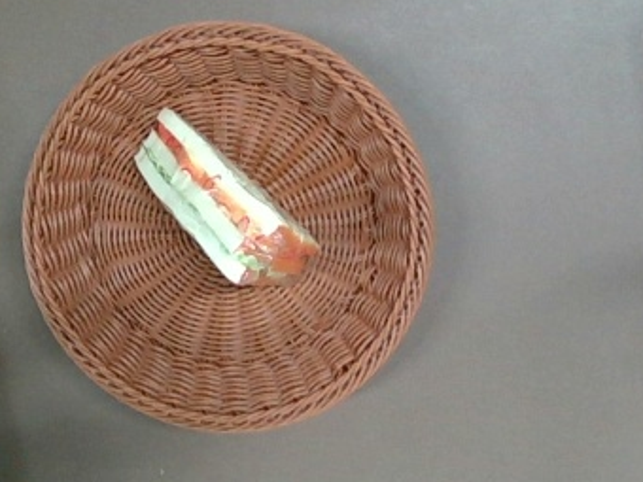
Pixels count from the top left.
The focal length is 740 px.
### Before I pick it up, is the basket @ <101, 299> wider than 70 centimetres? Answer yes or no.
No

